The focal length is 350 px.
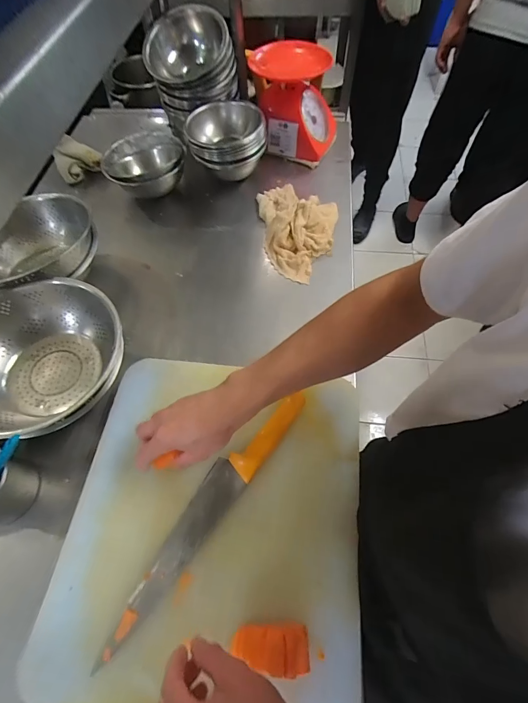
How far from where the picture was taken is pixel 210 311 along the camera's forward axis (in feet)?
2.138

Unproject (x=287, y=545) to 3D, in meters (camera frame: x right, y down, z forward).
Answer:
(0.026, 0.218, 0.392)

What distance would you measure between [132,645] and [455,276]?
47.8cm

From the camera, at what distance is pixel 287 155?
788 millimetres

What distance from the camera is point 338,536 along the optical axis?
0.398 m

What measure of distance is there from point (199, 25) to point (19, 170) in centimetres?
142.3

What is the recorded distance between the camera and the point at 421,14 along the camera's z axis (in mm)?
1107

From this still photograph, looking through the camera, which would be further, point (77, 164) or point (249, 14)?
point (249, 14)

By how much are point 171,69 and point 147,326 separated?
1.769 feet

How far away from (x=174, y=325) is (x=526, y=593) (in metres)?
0.579

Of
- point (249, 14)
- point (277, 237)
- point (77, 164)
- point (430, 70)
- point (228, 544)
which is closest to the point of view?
point (228, 544)

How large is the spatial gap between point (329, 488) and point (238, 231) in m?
0.511

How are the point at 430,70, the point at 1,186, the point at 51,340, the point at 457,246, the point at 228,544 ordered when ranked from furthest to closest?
the point at 430,70 > the point at 1,186 > the point at 51,340 > the point at 228,544 > the point at 457,246

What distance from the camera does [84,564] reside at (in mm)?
410

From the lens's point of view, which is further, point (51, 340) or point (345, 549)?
point (51, 340)

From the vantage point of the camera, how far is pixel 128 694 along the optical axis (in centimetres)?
34.6

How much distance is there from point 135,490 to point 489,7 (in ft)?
5.352

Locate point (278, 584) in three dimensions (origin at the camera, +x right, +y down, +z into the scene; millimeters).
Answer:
(16, 249, 373)

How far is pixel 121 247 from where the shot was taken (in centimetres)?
69.0

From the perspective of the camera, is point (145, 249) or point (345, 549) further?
point (145, 249)

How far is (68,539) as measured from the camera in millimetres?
417

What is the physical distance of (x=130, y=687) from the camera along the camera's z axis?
34.9 cm

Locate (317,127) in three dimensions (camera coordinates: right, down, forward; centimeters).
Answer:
(12.0, -50.1, 78.1)
